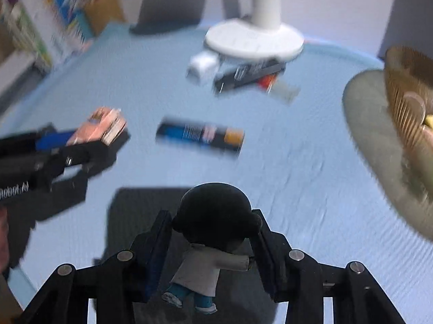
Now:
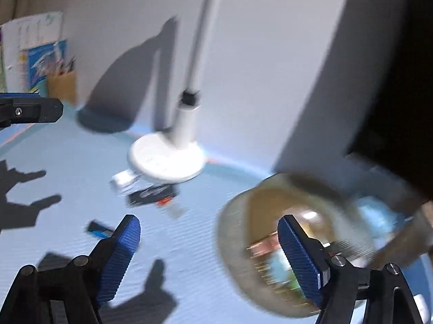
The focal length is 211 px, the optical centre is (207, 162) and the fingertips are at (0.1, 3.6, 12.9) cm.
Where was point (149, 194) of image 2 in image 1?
[244, 74]
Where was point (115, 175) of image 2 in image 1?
[192, 61]
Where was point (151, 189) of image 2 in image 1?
[246, 67]
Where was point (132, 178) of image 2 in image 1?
[215, 58]
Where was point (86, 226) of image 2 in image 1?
[157, 132]
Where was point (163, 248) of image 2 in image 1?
[279, 143]
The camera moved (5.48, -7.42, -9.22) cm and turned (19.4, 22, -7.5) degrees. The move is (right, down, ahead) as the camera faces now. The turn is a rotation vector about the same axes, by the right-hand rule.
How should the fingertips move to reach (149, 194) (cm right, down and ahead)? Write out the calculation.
Same point in image 1: (244, 74)
Lens distortion: too large to triangulate
Depth by eye ~ 33.4 cm
Right of the camera ~ -9.5 cm
Down from the camera ~ 5.4 cm
From the fingertips = (right, down, depth) - fingertips = (-9.5, 5.4, 33.4) - (0.1, 3.6, 12.9) = (-9.6, 1.8, 20.5) cm
Between the fingers? no
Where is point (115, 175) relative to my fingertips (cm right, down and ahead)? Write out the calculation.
Same point in image 1: (192, 61)
Lens distortion: too large to triangulate
Depth by eye ~ 33.9 cm
Right of the camera ~ -15.9 cm
Down from the camera ~ 2.4 cm
From the fingertips = (right, down, depth) - fingertips = (-15.9, 2.4, 33.9) - (0.1, 3.6, 12.9) = (-16.0, -1.2, 21.0) cm
Between the fingers? no
